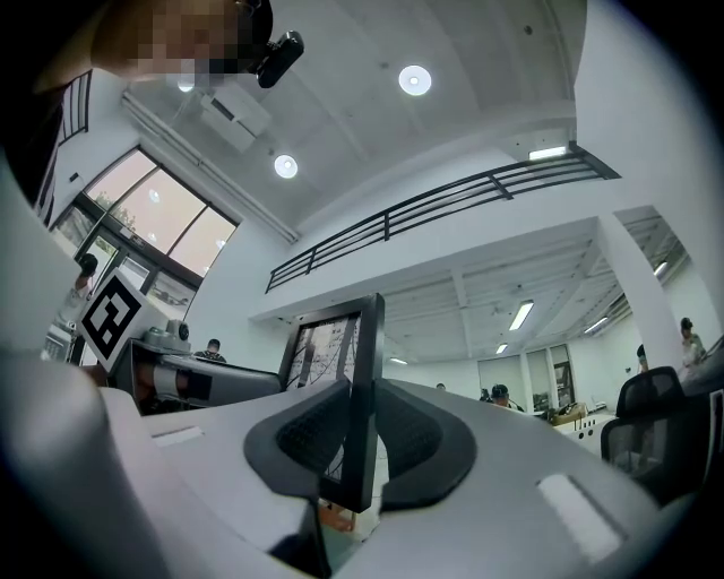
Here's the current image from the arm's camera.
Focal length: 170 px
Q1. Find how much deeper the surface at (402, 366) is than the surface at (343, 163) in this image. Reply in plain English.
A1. The surface at (402, 366) is more remote from the camera than the surface at (343, 163) by 8.9 ft.

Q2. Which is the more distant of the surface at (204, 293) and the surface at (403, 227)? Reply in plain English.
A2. Ranking the surface at (204, 293) and the surface at (403, 227) by depth, the farther comes out as the surface at (204, 293).

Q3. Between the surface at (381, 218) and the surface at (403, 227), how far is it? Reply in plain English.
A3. The surface at (403, 227) and the surface at (381, 218) sit about 1.6 ft from each other.

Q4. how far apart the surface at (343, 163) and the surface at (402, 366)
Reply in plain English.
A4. As the crow flies, the surface at (343, 163) to the surface at (402, 366) is 20.8 ft.

